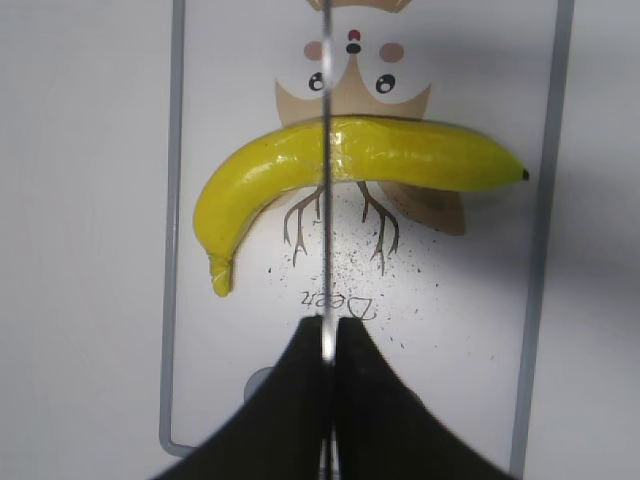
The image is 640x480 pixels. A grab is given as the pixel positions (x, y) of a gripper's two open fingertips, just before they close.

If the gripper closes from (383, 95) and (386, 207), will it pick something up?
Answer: Yes

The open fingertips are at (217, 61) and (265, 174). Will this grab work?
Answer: No

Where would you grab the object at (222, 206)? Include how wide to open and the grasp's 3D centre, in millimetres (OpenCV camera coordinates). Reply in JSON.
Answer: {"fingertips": [[299, 96], [347, 211]], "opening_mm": 69, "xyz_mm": [0, -40, 276]}

